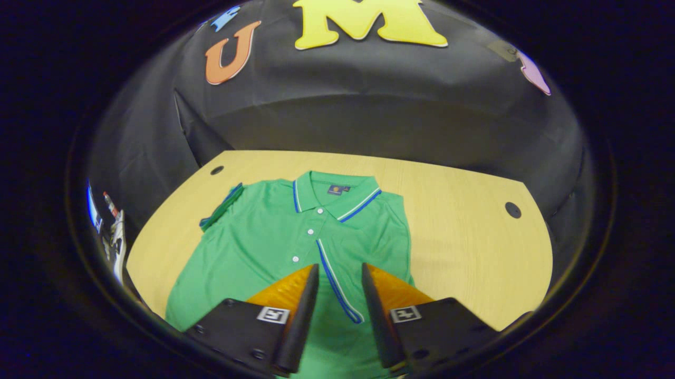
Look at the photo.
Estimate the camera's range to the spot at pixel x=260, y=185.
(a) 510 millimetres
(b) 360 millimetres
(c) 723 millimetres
b
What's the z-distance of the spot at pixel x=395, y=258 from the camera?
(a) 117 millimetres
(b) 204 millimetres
b
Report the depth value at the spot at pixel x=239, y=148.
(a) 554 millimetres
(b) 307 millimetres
a
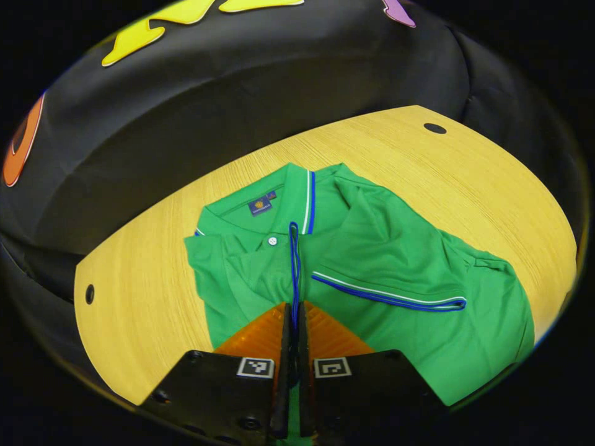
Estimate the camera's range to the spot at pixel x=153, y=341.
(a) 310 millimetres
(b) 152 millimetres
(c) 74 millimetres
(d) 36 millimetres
b
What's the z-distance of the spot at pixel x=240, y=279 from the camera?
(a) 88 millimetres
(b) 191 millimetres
b
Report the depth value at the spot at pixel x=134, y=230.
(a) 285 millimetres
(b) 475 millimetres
a
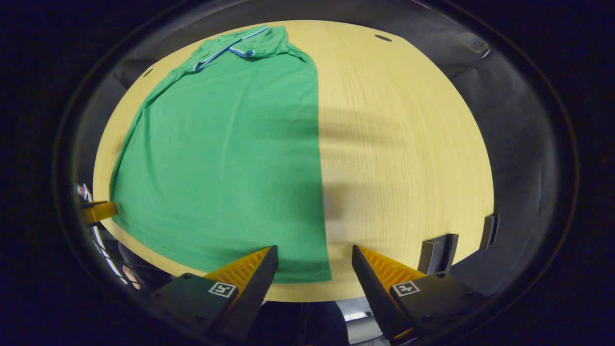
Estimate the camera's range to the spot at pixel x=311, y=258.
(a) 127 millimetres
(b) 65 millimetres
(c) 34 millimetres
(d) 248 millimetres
a
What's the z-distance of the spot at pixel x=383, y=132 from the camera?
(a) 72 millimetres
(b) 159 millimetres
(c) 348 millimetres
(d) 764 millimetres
b
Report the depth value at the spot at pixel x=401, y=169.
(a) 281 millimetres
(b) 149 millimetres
b
